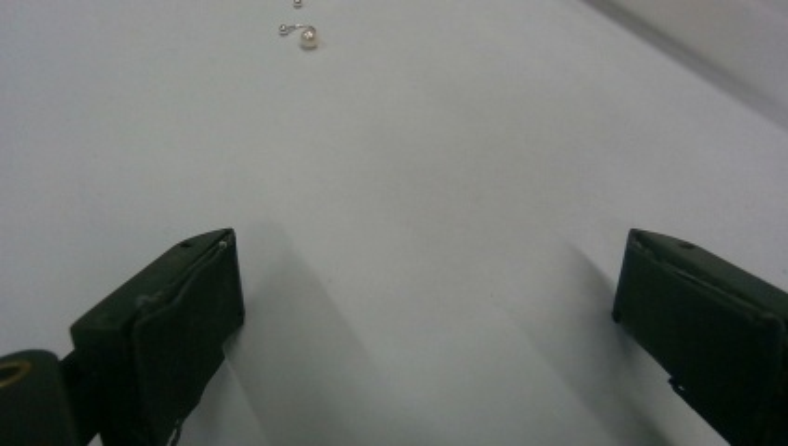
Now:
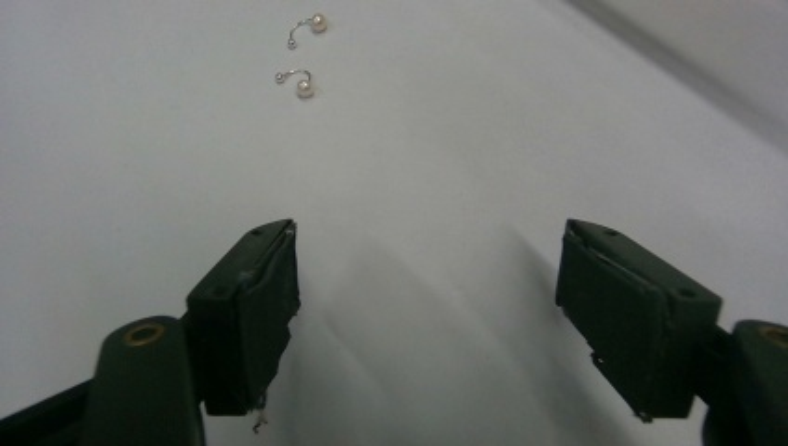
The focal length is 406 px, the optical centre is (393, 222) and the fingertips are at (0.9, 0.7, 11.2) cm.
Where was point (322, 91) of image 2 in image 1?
[326, 45]
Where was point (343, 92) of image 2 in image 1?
[347, 47]
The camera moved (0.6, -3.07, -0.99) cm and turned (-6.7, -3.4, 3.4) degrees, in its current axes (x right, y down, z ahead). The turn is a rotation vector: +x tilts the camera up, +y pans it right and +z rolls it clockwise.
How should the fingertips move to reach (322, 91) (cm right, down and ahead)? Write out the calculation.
In image 1: (326, 45)
Lens distortion: small
Corrected for the turn = (326, 45) rotated by (6.7, 3.4, -3.4) degrees = (335, -9)
Disparity in y = -9 − 91 = -100 px
Pixels from centre = -9 − 222 = -231 px
Depth = (focal length × move down − pixels from centre × move ahead) ÷ disparity = (406 × (-3.07) − (-231) × (-0.99)) ÷ (-100) = (-1246.42 − 228.69) ÷ (-100) = -1475.11 ÷ (-100) = 14.8 cm
Right of the camera = (x − centre x) × depth ÷ focal length = (322 − 393) × 14.8 ÷ 406 = -2.6 cm
Down from the camera = (y − centre y) × depth ÷ focal length = (91 − 222) × 14.8 ÷ 406 = -4.8 cm
Offset = (right, down, depth) − fingertips = (-2.6, -4.8, 14.8) − (0.9, 0.7, 11.2) = (-3.5, -5.5, 3.6) cm
Would the fingertips close on that exact spot? no
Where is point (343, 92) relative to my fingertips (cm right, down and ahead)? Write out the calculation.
In image 1: (347, 47)
Lens distortion: small
Corrected for the turn = (347, 47) rotated by (6.7, 3.4, -3.4) degrees = (357, -9)
Disparity in y = -9 − 92 = -101 px
Pixels from centre = -9 − 222 = -231 px
Depth = (focal length × move down − pixels from centre × move ahead) ÷ disparity = (406 × (-3.07) − (-231) × (-0.99)) ÷ (-101) = (-1246.42 − 228.69) ÷ (-101) = -1475.11 ÷ (-101) = 14.6 cm
Right of the camera = (x − centre x) × depth ÷ focal length = (343 − 393) × 14.6 ÷ 406 = -1.8 cm
Down from the camera = (y − centre y) × depth ÷ focal length = (92 − 222) × 14.6 ÷ 406 = -4.7 cm
Offset = (right, down, depth) − fingertips = (-1.8, -4.7, 14.6) − (0.9, 0.7, 11.2) = (-2.7, -5.4, 3.4) cm
Would the fingertips close on that exact spot? no
